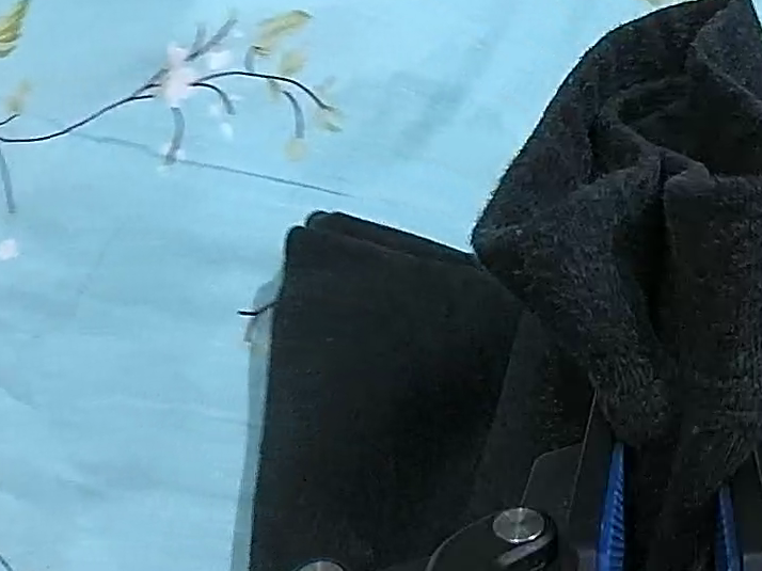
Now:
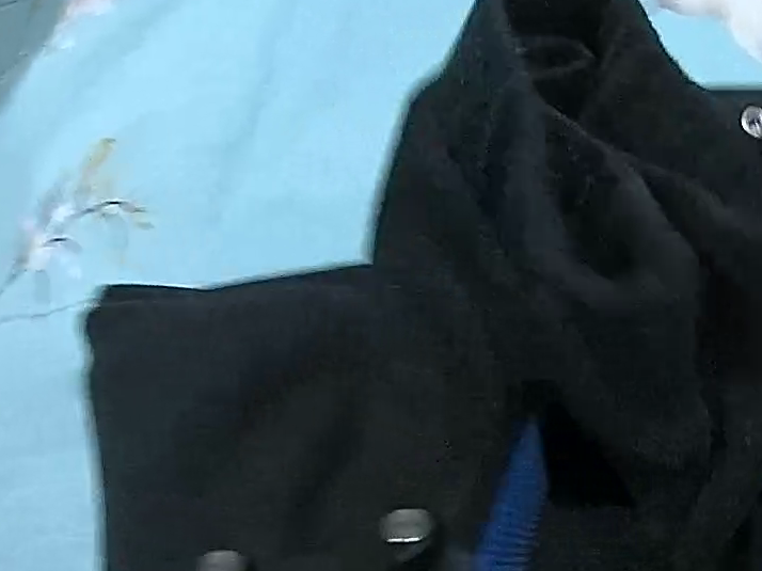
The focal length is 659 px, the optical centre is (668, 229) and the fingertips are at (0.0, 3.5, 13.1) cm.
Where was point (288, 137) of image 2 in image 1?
[496, 114]
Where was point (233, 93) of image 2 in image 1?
[451, 37]
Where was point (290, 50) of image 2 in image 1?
[517, 27]
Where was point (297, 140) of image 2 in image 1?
[501, 120]
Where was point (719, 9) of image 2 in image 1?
out of view
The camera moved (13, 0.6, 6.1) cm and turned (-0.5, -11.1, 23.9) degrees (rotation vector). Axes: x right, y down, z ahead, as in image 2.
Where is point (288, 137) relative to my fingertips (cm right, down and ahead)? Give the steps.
In image 1: (496, 114)
Lens distortion: too large to triangulate
Depth ≈ 24.9 cm
Right of the camera ≈ -16.4 cm
Down from the camera ≈ -4.0 cm
From the fingertips = (right, down, depth) - fingertips = (-16.4, -4.0, 24.9) - (0.0, 3.5, 13.1) = (-16.4, -7.5, 11.8) cm
Would the fingertips close on that exact spot? no
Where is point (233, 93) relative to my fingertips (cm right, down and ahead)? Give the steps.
In image 1: (451, 37)
Lens distortion: too large to triangulate
Depth ≈ 25.6 cm
Right of the camera ≈ -20.5 cm
Down from the camera ≈ -6.4 cm
From the fingertips = (right, down, depth) - fingertips = (-20.5, -6.4, 25.6) - (0.0, 3.5, 13.1) = (-20.5, -9.9, 12.5) cm
Would the fingertips close on that exact spot? no
